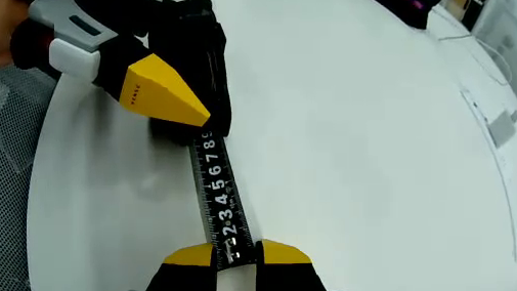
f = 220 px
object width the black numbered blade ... 2.2 cm
